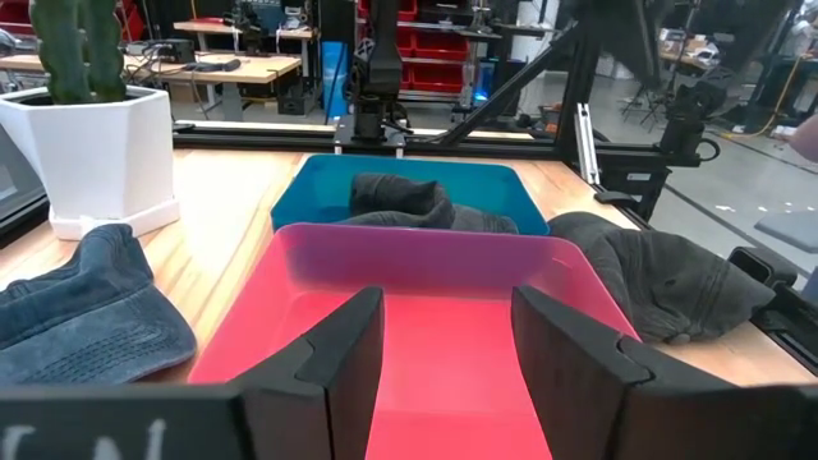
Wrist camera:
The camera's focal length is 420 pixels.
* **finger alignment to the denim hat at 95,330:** 221 millimetres left; 98 millimetres down
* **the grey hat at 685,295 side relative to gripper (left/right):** right
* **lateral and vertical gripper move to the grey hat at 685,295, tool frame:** 236 millimetres right; 125 millimetres down
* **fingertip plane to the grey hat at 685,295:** 235 millimetres
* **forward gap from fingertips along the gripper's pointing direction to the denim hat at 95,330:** 136 millimetres
